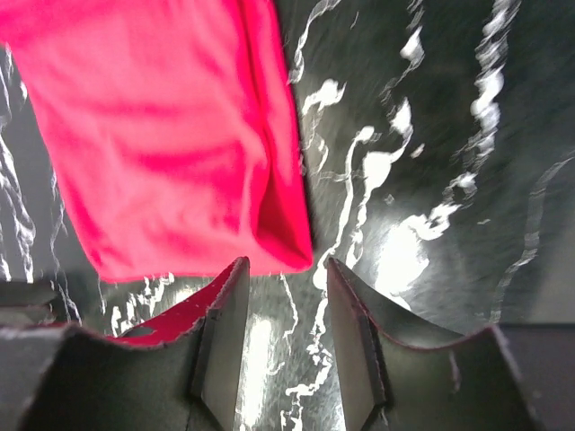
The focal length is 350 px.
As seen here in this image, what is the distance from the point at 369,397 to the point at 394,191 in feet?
0.443

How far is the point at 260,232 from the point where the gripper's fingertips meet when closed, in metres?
0.060

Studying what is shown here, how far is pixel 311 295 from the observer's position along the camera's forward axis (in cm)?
23.1

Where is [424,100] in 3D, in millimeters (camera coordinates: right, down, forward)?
(65, -58, 171)

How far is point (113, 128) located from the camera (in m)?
0.226

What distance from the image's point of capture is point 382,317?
8.4 cm

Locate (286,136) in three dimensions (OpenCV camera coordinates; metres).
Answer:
(-0.003, -0.046, 0.196)

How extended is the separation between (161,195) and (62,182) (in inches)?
3.91

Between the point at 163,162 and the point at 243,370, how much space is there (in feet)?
0.561

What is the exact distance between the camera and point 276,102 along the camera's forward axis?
19.2 cm

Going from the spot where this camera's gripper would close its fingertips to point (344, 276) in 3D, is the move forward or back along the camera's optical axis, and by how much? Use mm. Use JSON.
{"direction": "back", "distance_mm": 31}

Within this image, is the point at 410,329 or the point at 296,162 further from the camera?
the point at 296,162

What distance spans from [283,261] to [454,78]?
12.9cm

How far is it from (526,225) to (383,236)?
7.1cm

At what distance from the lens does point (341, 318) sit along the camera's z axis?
0.356 feet

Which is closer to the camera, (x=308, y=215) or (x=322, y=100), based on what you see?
(x=322, y=100)

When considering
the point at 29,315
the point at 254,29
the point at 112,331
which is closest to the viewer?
the point at 254,29

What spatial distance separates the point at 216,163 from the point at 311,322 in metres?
0.122

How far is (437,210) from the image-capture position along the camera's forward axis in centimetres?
18.6

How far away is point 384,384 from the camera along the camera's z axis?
62mm

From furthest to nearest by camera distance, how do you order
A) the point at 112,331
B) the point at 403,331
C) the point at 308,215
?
the point at 112,331 → the point at 308,215 → the point at 403,331

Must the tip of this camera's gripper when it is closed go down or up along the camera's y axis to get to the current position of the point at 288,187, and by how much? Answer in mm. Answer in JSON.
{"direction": "up", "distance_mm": 38}

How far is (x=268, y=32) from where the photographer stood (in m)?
0.181

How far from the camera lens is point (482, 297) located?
192 mm

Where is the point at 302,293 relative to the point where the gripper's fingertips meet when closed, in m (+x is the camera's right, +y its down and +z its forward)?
(0.009, 0.030, 0.084)

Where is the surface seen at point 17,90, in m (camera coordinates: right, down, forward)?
(-0.208, -0.098, 0.265)
